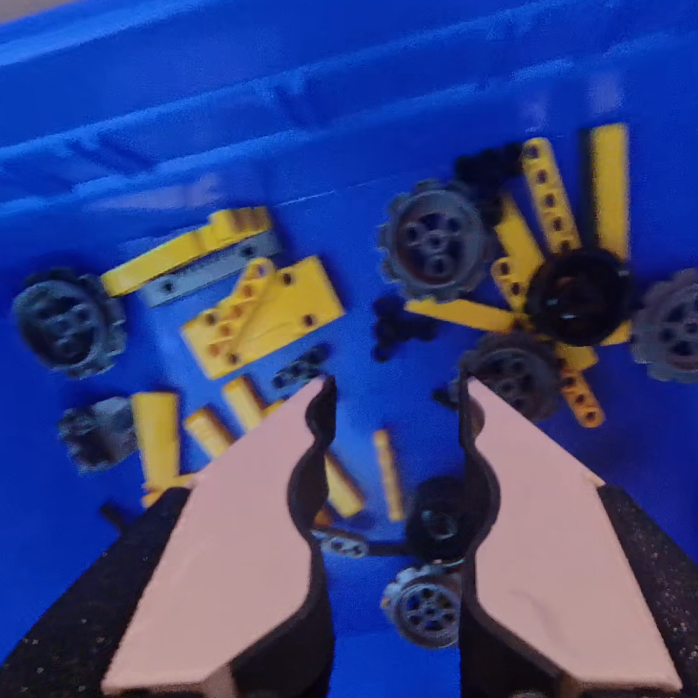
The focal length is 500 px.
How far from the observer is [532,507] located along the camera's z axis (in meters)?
0.083

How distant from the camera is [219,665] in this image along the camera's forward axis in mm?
60

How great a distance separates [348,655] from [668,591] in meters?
0.174

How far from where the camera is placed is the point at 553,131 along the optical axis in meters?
0.171

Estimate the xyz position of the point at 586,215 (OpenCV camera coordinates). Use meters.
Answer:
(0.083, -0.044, 0.174)

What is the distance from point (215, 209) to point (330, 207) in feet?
0.126

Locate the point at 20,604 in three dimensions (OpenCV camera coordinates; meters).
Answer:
(-0.112, 0.090, 0.175)

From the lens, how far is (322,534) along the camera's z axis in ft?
0.638

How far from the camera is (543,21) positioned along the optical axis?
0.361 ft

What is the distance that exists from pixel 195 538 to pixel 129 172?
103mm

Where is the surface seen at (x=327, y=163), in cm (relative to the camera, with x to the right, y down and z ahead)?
(-0.4, -5.3, 16.4)

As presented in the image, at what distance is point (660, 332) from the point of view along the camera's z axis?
0.561 ft

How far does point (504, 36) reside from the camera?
113 millimetres

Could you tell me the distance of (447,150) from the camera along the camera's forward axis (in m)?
0.168

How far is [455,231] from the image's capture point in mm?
176
